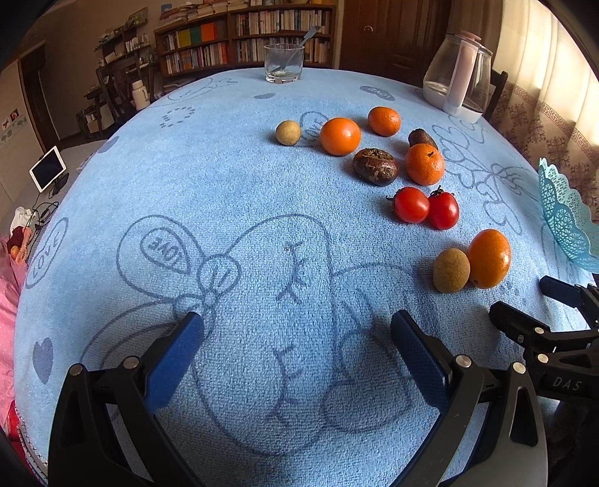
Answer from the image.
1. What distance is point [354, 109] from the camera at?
The camera is 0.269 m from point [354, 109].
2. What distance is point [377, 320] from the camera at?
The camera is 0.114 m from point [377, 320].
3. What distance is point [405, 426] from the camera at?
The camera is 0.078 m from point [405, 426].
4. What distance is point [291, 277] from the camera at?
The camera is 0.128 m from point [291, 277].
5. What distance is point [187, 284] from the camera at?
The camera is 0.121 m from point [187, 284].
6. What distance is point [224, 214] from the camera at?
The camera is 0.154 m from point [224, 214].
